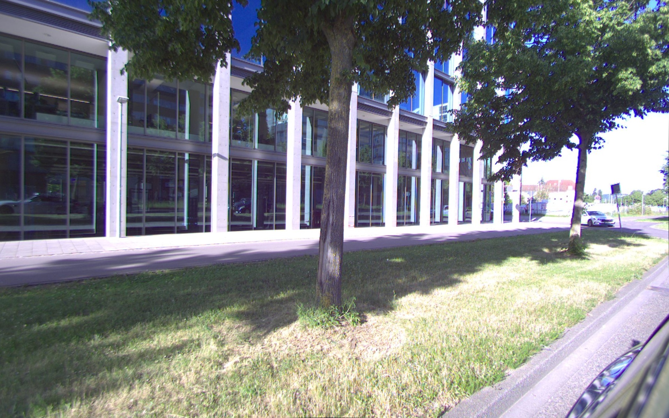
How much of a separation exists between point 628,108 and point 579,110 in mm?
1385

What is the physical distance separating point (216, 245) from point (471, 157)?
27.1 m

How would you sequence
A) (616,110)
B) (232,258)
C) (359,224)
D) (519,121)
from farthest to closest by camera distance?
(359,224), (519,121), (616,110), (232,258)

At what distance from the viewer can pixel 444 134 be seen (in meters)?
27.3

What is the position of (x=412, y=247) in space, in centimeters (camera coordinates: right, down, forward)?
(267, 134, 1127)

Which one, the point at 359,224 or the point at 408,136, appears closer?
the point at 359,224

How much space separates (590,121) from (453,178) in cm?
1624

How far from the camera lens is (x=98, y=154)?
14525 mm

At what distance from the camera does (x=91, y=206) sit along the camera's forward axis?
1312 cm

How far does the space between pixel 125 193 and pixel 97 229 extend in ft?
12.7

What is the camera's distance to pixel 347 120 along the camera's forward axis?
4142 mm

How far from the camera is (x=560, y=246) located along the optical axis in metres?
12.5

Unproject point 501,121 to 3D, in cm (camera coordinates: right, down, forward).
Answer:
(583, -272, 1176)

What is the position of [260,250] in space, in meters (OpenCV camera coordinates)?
(-2.04, 1.28, 10.22)

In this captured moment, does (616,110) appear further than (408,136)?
No

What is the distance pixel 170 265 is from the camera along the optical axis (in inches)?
301

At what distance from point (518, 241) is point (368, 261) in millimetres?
8293

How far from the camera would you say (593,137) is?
12998 millimetres

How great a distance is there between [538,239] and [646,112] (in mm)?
5627

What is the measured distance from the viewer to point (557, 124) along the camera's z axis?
37.6 ft

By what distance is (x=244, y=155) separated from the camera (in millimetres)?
16934

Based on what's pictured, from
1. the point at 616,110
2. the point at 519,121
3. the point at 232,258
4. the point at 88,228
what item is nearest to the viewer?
the point at 232,258
